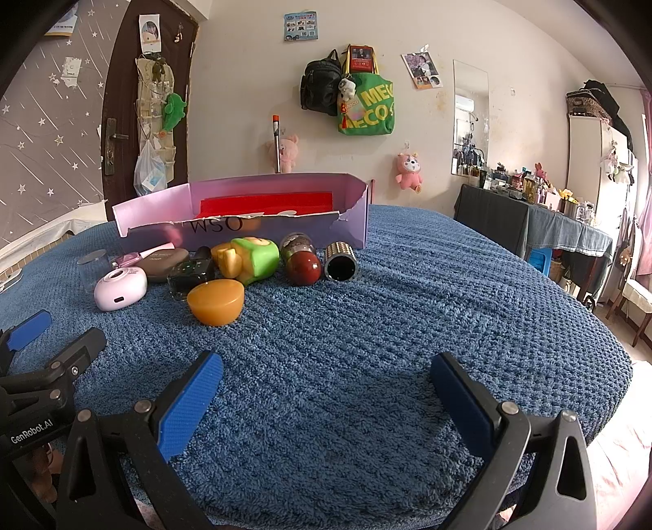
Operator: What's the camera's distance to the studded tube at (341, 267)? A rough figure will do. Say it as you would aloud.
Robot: seven inches
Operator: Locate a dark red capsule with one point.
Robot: (302, 265)
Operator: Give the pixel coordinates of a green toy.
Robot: (253, 259)
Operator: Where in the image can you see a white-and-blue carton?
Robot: white-and-blue carton not found
